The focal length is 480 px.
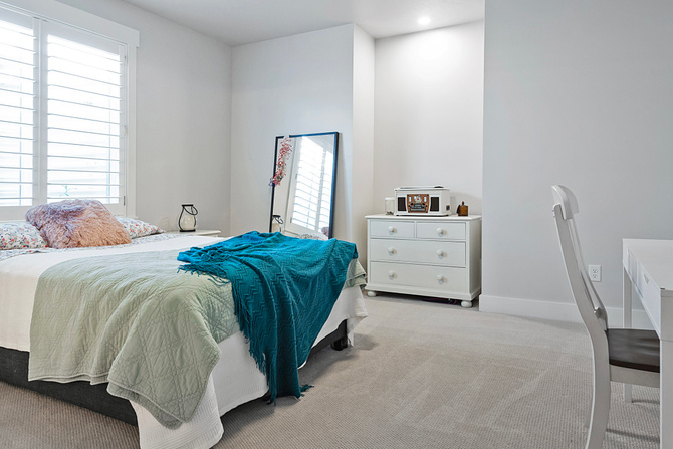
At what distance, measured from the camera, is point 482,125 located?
4.40m

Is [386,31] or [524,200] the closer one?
[524,200]

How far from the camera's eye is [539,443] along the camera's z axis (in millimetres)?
1916

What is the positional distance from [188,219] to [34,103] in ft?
5.34

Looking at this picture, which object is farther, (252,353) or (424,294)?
(424,294)

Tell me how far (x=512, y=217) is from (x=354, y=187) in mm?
1469

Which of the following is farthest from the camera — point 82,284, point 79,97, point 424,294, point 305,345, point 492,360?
point 424,294

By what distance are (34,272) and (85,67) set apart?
208 cm

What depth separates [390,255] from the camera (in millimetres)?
4479

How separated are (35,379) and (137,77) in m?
2.81

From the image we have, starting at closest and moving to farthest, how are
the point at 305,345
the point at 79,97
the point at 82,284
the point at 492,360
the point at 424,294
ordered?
the point at 82,284
the point at 305,345
the point at 492,360
the point at 79,97
the point at 424,294

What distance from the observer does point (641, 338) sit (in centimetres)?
182

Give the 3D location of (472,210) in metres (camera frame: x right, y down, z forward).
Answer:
(1.29, -0.14, 4.64)

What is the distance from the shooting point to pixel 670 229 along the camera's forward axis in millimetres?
3444

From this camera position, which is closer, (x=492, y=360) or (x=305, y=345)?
(x=305, y=345)

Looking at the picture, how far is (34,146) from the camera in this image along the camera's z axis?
327cm

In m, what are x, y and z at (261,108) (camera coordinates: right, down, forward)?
(-0.82, -1.26, 5.08)

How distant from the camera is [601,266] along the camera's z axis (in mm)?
3679

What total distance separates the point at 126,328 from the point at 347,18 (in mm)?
3639

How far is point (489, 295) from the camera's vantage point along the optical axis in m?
4.04

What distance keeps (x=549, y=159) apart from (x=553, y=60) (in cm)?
76

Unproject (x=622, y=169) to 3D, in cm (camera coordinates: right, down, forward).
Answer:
(206, -41, 356)

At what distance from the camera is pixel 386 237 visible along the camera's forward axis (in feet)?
14.8
